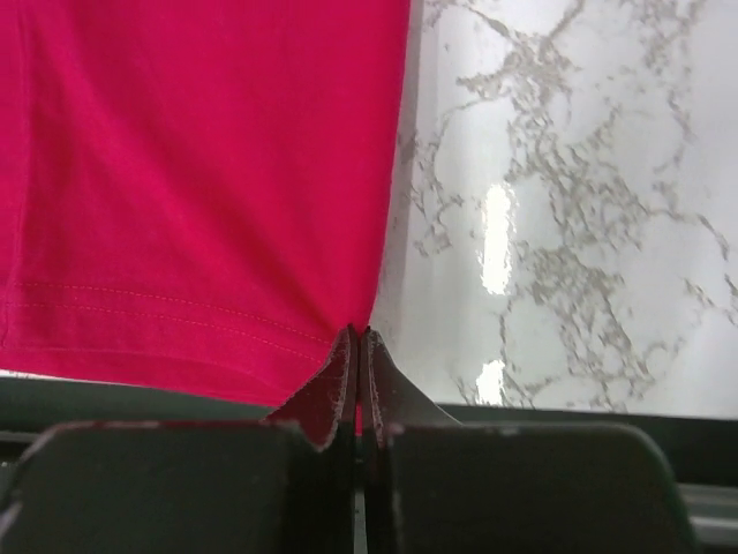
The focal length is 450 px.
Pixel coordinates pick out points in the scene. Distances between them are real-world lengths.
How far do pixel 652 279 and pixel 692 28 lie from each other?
0.076 m

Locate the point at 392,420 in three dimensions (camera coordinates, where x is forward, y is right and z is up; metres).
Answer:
(0.078, 0.004, -0.025)

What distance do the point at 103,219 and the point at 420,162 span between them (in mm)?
117

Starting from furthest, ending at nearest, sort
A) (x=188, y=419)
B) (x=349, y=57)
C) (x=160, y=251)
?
(x=188, y=419), (x=160, y=251), (x=349, y=57)

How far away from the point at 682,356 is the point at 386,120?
0.419 feet

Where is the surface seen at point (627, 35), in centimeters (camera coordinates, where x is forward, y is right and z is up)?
(13.5, 7.9, 7.4)

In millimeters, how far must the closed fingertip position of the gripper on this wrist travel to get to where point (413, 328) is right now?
24

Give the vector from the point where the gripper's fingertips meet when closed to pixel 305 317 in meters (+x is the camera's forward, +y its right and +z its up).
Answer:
(0.011, -0.020, 0.007)

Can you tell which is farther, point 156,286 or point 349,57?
point 156,286

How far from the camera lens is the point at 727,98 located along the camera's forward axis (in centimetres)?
13.5

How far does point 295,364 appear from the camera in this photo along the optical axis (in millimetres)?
163

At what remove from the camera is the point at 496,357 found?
16.1 cm

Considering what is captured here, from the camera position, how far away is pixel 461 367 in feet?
0.538

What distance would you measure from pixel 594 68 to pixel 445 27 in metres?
0.048

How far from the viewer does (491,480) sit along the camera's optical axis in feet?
0.102

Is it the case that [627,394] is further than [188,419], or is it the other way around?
[188,419]

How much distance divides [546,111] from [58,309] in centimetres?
19.2

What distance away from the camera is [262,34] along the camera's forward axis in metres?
0.144

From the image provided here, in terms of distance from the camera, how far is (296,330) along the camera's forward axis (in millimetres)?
161

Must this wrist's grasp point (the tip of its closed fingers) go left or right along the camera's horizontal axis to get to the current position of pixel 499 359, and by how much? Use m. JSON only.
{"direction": "right", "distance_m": 0.050}

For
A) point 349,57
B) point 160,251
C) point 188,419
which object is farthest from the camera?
point 188,419

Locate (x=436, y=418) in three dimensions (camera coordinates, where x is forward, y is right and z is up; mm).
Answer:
(80, 12, -25)

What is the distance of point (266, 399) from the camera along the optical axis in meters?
0.168

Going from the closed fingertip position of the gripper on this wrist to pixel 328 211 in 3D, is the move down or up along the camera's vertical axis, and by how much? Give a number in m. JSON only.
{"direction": "up", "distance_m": 0.043}

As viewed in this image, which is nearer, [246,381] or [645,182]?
[645,182]

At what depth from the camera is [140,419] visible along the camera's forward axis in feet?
0.620

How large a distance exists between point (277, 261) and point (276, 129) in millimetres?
44
